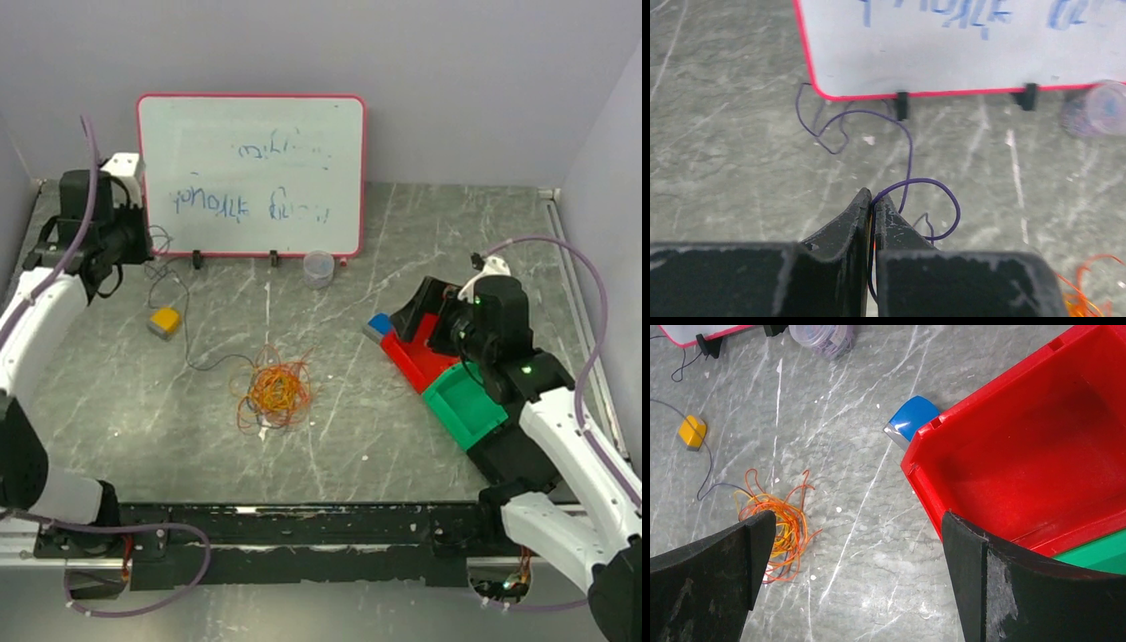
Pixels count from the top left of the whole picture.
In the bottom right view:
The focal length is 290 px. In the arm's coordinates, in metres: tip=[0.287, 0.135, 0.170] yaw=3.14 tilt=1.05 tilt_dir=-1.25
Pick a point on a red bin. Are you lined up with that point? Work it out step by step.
Red bin: at (1045, 457)
Going straight down, the gripper lands at: (929, 514)
Offset right in the picture: about 0.094 m
Offset up in the picture: about 0.049 m
Picture right, in the arm's axes = (cos(yaw), sin(yaw)) = (cos(3.14), sin(3.14)) = (-1.000, 0.002)
Picture up, in the arm's axes = (-sin(yaw), cos(yaw)) = (-0.002, -1.000)
Move = offset right * picture right + offset up * picture up = 0.094 * (-1.000, 0.002) + 0.049 * (-0.002, -1.000) = (-0.094, -0.049) m
Target = tip + move = (0.287, 0.135) + (-0.094, -0.049) = (0.193, 0.086) m
Length of the move = sqrt((-0.094)^2 + (-0.049)^2) = 0.106 m
Lined up (within 0.02 m)? 0.106 >= 0.02, so no
